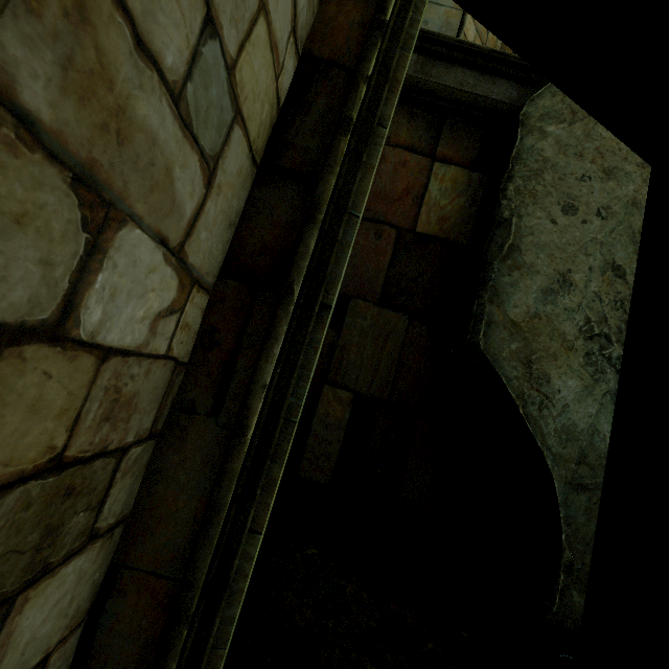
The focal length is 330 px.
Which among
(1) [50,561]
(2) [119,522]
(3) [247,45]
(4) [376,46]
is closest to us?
(1) [50,561]

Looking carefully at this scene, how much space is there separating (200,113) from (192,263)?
0.53m

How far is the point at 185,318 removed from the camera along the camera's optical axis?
1.45 m

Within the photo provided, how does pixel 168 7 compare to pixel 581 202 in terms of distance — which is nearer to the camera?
pixel 168 7

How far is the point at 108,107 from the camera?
0.76 meters

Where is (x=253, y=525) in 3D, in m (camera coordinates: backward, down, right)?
(-1.58, 0.90, -0.38)

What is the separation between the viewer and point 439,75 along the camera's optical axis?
5066mm

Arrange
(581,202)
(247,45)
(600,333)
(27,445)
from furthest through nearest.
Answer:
(581,202), (600,333), (247,45), (27,445)

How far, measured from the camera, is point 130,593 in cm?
142

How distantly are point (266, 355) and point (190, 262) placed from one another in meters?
0.50

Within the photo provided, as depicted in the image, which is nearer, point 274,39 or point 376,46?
point 274,39

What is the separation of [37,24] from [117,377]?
2.87 ft

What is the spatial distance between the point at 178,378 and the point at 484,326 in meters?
3.39

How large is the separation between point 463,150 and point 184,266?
16.1 feet

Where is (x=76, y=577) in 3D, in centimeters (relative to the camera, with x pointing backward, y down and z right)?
(-122, 88, -94)

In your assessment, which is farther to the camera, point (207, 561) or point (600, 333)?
point (600, 333)

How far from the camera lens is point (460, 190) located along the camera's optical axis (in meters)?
4.73

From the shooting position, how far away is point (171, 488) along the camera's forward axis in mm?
1487

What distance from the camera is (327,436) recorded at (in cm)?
413

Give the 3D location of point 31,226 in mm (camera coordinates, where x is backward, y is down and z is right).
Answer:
(-674, -218, -610)

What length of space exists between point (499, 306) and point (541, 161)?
6.48ft

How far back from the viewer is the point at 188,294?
1.40 meters

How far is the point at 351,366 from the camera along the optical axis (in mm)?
4281
